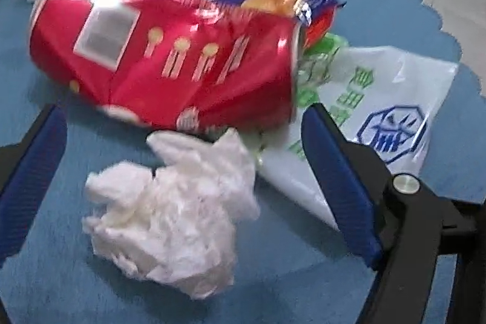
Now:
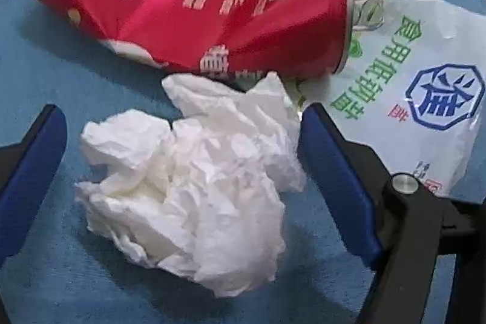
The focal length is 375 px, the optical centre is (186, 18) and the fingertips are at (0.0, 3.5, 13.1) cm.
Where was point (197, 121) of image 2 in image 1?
[174, 168]
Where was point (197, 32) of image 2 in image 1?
[174, 96]
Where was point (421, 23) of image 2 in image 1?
[373, 71]
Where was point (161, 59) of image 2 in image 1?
[145, 120]
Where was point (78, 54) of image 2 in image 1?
[79, 117]
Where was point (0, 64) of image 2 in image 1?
[15, 127]
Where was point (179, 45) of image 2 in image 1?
[159, 107]
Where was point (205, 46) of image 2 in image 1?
[180, 107]
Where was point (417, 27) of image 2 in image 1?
[369, 75]
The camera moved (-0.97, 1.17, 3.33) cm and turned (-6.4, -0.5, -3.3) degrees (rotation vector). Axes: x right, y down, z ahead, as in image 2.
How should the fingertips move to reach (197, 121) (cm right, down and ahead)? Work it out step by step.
Same point in image 1: (174, 168)
Lens distortion: too large to triangulate
Depth by eye ≈ 9.7 cm
Right of the camera = (x − centre x) × depth / focal length = (197 − 186) × 9.7 / 375 = 0.3 cm
Down from the camera = (y − centre y) × depth / focal length = (121 − 18) × 9.7 / 375 = 2.7 cm
From the fingertips = (right, down, depth) − fingertips = (0.3, 2.7, 9.7) − (0.0, 3.5, 13.1) = (0.3, -0.8, -3.4) cm
Is that point where the fingertips would close? maybe
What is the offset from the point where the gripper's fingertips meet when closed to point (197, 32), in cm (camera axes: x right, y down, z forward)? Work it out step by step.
Same point in image 1: (174, 96)
Lens distortion: small
Corrected for the turn = (174, 96) rotated by (6.4, 0.5, 3.3) degrees = (174, 52)
Shift in x = 174 − 197 = -23 px
Pixels from centre = 174 − 186 = -12 px
Depth = (focal length × move right − pixels from centre × move ahead) / shift = (375 × (-0.97) − (-12) × 3.33) / (-23) = (-363.75 − (-39.96)) / (-23) = -323.79 / (-23) = 14.1 cm
Right of the camera = (x − centre x) × depth / focal length = (197 − 186) × 14.1 / 375 = 0.4 cm
Down from the camera = (y − centre y) × depth / focal length = (32 − 18) × 14.1 / 375 = 0.5 cm
From the fingertips = (right, down, depth) − fingertips = (0.4, 0.5, 14.1) − (0.0, 3.5, 13.1) = (0.4, -3.0, 1.0) cm
Is that point where the fingertips would close? no
